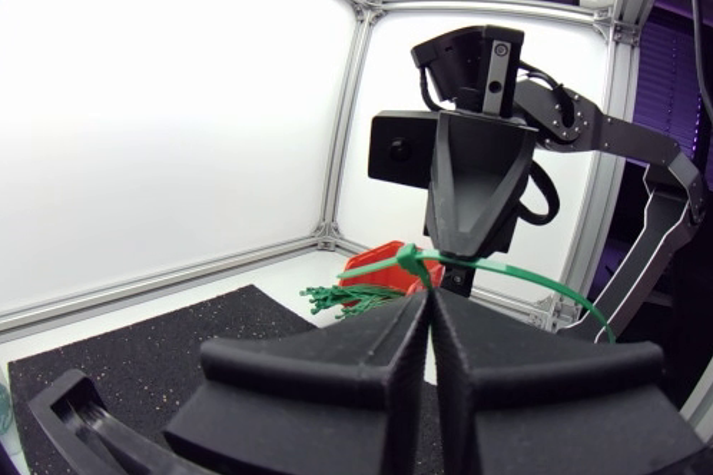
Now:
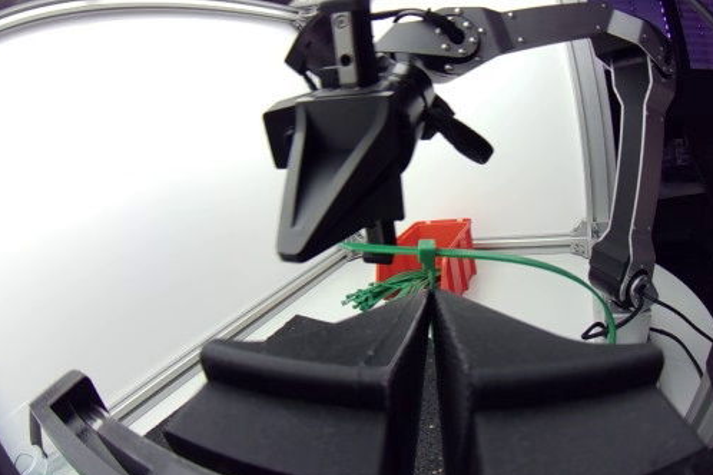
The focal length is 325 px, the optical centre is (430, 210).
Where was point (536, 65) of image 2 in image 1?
hidden
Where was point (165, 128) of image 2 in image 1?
[198, 57]
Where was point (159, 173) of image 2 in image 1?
[175, 99]
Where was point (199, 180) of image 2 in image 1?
[209, 121]
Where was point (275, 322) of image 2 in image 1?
[226, 284]
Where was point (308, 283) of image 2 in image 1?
[269, 258]
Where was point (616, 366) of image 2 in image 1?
on the gripper
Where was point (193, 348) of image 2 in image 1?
[143, 277]
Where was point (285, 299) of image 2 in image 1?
[241, 266]
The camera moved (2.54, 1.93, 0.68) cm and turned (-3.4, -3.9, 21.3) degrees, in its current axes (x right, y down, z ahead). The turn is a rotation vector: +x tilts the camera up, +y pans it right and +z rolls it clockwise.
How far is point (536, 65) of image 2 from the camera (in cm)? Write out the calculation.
In image 1: hidden, so can't triangulate
Depth ≈ 67.1 cm
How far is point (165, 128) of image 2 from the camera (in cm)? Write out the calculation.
In image 1: (198, 57)
Lens distortion: too large to triangulate
Depth ≈ 48.6 cm
